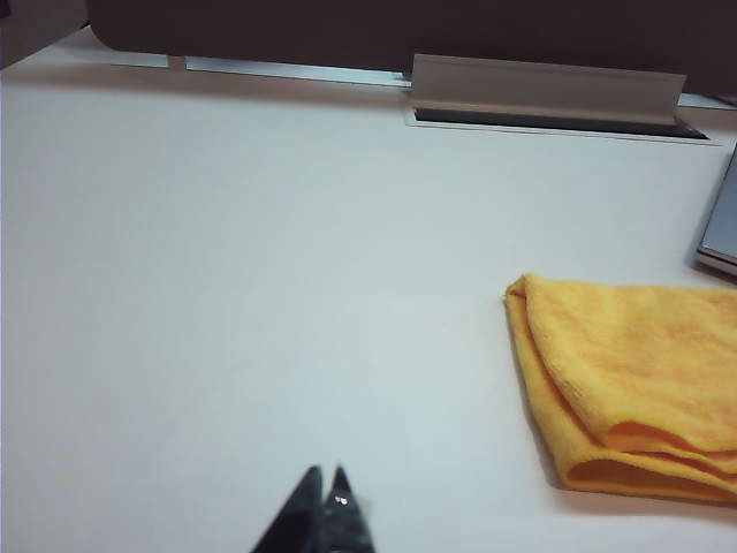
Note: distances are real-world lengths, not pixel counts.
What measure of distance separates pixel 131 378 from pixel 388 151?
1.207 feet

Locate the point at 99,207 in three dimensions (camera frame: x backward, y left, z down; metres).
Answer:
(-0.415, 0.220, -0.055)

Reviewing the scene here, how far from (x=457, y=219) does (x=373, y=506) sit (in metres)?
0.27

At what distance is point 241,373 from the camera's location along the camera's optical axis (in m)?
0.28

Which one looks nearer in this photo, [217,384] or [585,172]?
[217,384]

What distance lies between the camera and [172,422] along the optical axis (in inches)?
10.10

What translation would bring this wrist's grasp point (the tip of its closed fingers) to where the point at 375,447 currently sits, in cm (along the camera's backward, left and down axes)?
(-15.8, -0.8, 4.4)

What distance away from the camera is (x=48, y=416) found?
0.25 m

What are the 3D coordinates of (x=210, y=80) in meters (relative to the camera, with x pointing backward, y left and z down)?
(-0.715, 0.229, -0.269)

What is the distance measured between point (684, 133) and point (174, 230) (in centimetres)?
64.3

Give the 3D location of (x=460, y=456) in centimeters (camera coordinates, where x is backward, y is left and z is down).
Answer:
(-25.3, -3.9, 8.6)

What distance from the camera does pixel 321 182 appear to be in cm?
48.3

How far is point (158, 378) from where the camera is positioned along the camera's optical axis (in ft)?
0.91

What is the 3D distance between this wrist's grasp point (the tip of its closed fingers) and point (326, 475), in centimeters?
15.4

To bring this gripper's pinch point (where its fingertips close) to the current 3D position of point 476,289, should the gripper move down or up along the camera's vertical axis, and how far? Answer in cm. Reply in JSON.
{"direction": "up", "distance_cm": 3.0}

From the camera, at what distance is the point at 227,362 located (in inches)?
11.47

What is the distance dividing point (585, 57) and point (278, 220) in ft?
1.77

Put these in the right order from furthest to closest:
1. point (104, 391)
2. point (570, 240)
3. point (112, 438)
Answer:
point (570, 240)
point (104, 391)
point (112, 438)

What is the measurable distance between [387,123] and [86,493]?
50.9 cm

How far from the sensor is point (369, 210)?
1.470 ft

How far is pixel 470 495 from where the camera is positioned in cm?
23.6

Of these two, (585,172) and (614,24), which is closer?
(585,172)

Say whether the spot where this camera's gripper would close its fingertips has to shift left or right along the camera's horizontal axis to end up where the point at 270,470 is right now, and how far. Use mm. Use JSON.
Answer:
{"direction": "left", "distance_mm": 40}

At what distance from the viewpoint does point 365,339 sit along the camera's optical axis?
0.32 m

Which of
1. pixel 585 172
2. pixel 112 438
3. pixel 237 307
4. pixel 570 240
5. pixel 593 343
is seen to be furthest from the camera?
pixel 585 172

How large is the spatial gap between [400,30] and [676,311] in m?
0.53

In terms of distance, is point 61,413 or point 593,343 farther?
point 593,343
